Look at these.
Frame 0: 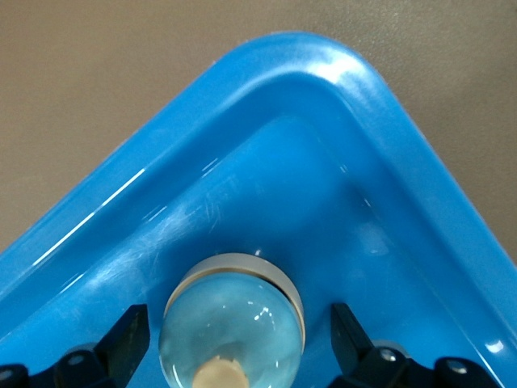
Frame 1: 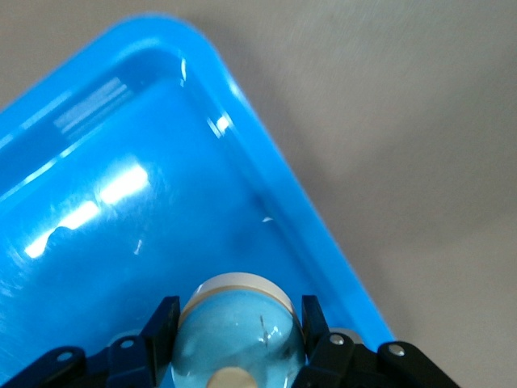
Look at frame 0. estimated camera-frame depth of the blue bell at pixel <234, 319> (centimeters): 11.1
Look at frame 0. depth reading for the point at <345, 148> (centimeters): 12.2
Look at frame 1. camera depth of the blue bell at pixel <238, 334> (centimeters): 12.7
